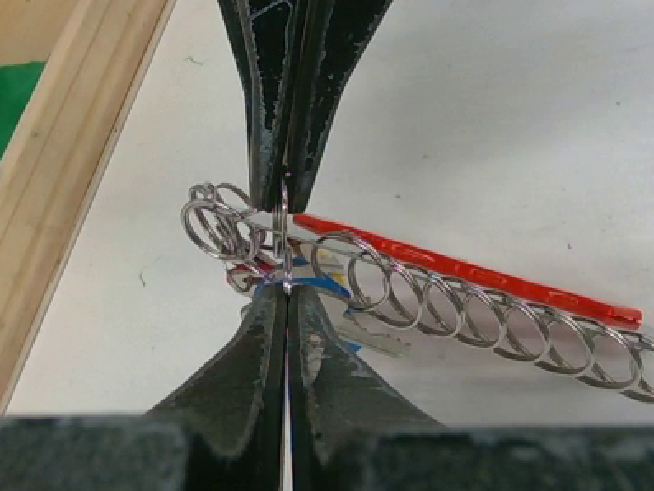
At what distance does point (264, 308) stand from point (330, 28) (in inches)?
2.15

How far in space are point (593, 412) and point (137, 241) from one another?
226 mm

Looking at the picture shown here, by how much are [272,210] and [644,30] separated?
7.19 inches

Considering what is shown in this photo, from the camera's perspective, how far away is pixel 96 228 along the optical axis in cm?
34.8

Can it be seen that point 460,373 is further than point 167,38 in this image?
No

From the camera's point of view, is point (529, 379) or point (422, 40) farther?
point (422, 40)

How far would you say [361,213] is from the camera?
274 mm

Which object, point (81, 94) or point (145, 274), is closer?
point (145, 274)

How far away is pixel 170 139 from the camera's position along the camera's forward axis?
0.349 meters

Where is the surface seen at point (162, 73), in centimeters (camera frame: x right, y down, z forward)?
(-9.9, -10.3, 37.7)

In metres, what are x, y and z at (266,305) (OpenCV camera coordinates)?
(-0.012, 0.012, 0.126)

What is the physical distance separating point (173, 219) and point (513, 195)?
0.550ft

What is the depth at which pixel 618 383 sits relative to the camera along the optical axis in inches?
7.92

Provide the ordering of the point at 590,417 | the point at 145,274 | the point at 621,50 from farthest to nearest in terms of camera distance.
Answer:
the point at 145,274, the point at 621,50, the point at 590,417

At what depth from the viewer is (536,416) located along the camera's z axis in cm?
21.3

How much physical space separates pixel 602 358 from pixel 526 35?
0.459ft

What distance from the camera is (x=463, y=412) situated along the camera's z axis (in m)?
0.224

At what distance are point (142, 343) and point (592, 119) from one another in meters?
0.217

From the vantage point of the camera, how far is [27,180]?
0.322 m

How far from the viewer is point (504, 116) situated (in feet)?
0.858

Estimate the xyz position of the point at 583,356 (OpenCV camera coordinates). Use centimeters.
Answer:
(8.2, 3.5, 21.1)

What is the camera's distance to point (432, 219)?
258 mm

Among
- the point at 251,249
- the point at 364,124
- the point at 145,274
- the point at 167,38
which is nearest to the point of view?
the point at 251,249
